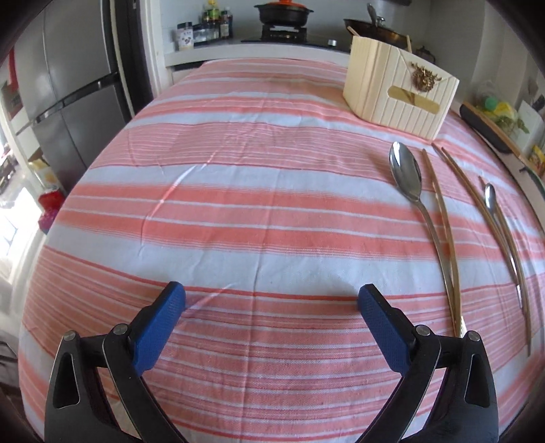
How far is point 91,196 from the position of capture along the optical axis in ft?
0.49

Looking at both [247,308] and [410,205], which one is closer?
[247,308]

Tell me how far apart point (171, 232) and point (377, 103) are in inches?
11.46

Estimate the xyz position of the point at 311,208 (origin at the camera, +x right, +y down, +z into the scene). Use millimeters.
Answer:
(30, -12, 149)

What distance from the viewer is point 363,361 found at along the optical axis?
88 mm

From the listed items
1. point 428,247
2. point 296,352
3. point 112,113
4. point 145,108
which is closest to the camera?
point 296,352

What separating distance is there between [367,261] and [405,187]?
9.6 centimetres

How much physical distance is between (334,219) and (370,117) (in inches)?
8.08

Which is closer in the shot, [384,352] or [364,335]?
[384,352]

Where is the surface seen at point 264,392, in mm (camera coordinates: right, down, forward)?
(-3, 81, 78)

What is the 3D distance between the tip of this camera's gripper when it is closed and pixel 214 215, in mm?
58

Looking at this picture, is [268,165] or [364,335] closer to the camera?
[364,335]

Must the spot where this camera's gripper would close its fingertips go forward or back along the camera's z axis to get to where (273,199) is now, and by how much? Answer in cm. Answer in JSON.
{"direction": "forward", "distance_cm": 2.2}

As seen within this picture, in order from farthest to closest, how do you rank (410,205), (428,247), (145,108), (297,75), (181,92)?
(297,75) > (181,92) > (145,108) > (410,205) > (428,247)

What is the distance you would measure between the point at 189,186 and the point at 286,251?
0.304 ft

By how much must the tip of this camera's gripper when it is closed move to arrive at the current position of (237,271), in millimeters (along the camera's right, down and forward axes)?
(-19, -8, -12)

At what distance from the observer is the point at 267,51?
19.00 inches

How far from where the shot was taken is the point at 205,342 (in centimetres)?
9.3

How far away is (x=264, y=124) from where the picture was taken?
0.721 ft

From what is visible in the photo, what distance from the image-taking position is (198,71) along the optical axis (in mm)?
412

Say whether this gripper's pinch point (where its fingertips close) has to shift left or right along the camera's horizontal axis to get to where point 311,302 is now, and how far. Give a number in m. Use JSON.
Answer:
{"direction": "right", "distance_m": 0.023}

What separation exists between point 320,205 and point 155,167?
0.15 m

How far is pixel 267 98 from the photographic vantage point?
0.881ft

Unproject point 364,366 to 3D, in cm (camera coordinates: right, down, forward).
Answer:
(5.1, 7.6, 8.6)

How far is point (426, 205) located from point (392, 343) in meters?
0.15

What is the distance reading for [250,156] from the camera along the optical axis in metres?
0.18

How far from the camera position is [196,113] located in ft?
0.78
